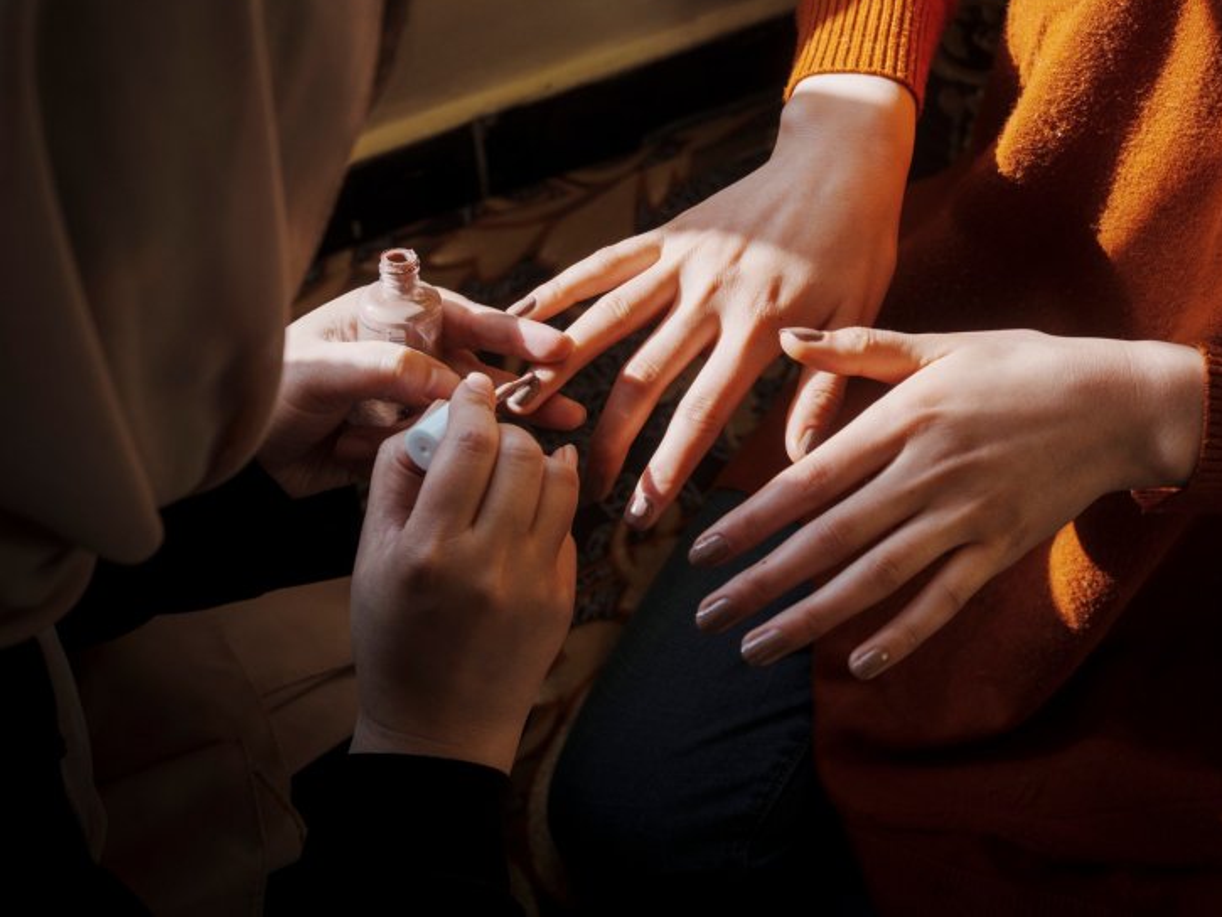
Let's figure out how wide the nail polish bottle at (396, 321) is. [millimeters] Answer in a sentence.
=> For the nail polish bottle at (396, 321), the width is 28 millimeters.
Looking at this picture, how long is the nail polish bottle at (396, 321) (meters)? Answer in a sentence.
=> Physically, the nail polish bottle at (396, 321) is about 0.058 meters in length.
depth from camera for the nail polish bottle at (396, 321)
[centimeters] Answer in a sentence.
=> Measured from the camera, the nail polish bottle at (396, 321) is 58.6 centimeters away.
